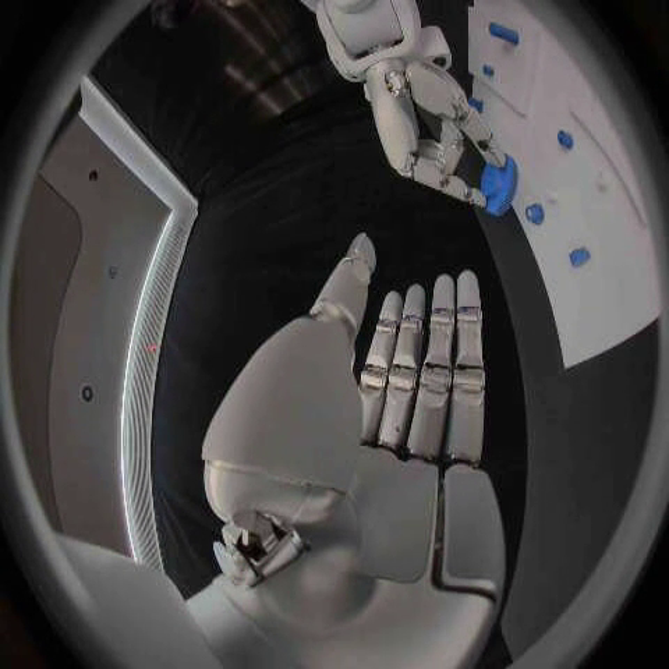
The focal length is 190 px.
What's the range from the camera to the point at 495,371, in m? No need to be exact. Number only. 0.46
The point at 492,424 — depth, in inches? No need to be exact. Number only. 16
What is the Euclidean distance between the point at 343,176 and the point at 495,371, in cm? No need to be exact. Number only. 94
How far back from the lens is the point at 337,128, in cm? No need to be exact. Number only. 96
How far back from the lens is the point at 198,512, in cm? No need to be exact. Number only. 67
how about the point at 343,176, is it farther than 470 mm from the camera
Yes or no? yes
